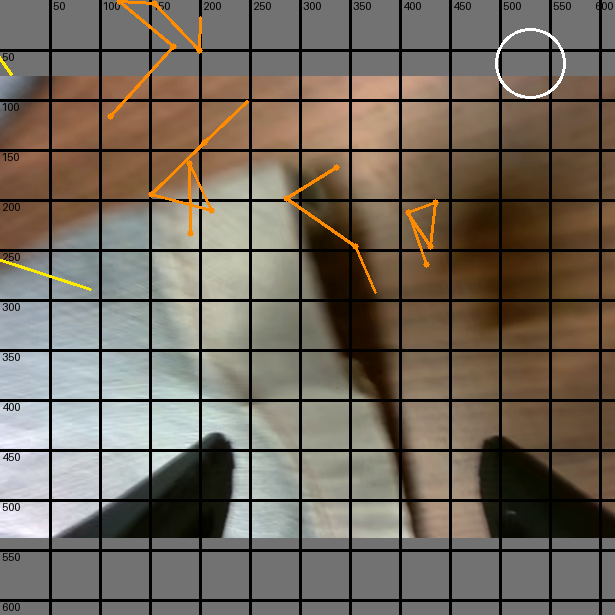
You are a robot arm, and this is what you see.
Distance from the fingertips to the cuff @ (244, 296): 3 in.
